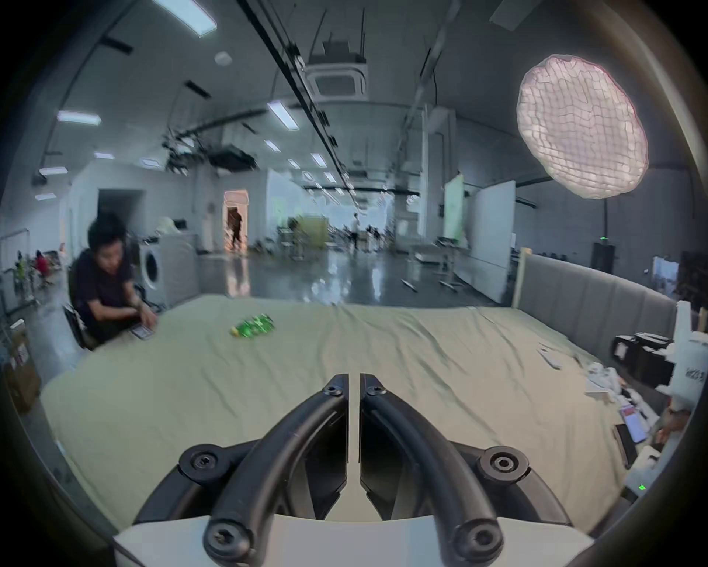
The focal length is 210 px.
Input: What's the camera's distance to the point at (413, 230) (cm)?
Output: 705
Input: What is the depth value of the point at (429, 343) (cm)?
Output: 71
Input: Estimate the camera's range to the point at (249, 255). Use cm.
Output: 608
